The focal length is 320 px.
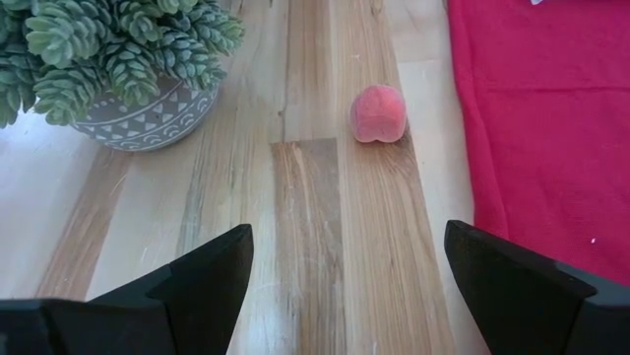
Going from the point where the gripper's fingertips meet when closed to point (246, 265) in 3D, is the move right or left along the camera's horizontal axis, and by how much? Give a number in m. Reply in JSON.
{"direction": "left", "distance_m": 0.032}

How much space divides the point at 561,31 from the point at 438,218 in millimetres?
167

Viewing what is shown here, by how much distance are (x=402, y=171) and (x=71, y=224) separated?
19.1 cm

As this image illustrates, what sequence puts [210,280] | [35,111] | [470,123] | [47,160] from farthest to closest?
[47,160]
[470,123]
[35,111]
[210,280]

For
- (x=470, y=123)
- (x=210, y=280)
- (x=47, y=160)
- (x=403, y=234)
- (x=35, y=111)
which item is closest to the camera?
(x=210, y=280)

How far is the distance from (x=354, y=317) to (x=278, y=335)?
3.5 cm

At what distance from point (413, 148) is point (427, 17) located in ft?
0.403

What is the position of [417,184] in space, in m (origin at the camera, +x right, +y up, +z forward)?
(0.053, -0.003, 0.169)

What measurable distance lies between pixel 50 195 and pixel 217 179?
10.7cm

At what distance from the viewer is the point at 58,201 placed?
0.191 meters

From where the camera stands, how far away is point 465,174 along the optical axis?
16.9 cm

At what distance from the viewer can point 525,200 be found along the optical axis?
0.505ft

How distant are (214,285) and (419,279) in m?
0.101

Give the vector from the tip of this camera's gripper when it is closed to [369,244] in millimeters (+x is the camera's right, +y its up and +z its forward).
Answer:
(15, -12, 47)

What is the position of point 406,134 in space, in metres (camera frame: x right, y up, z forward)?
(0.052, 0.027, 0.186)

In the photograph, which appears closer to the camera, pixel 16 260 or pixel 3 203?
pixel 16 260

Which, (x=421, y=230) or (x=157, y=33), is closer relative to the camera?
(x=157, y=33)

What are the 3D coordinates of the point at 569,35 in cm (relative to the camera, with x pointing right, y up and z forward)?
(16.7, 9.6, 20.9)

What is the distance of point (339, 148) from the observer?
0.187 metres

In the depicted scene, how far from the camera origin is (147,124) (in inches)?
6.68

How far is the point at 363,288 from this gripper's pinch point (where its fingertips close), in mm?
49

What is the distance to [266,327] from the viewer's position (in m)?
0.142

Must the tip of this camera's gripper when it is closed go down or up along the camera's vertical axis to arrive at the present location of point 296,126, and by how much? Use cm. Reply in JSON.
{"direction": "up", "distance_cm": 5.2}

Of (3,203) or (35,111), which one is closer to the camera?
(35,111)

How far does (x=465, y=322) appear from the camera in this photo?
0.134 meters

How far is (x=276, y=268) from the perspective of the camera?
0.509ft

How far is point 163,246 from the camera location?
0.169 meters
